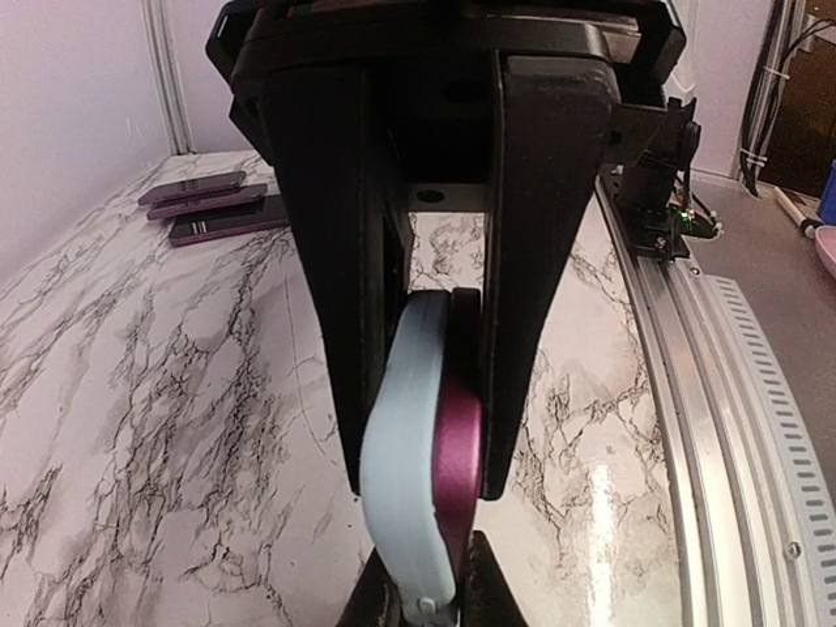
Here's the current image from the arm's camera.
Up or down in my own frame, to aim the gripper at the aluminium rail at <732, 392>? down
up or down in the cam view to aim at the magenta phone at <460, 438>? up
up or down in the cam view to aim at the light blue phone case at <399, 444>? up
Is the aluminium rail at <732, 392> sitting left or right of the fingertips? right
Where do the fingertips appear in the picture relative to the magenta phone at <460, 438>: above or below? below
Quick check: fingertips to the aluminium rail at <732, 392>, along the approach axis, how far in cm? 15.8 cm
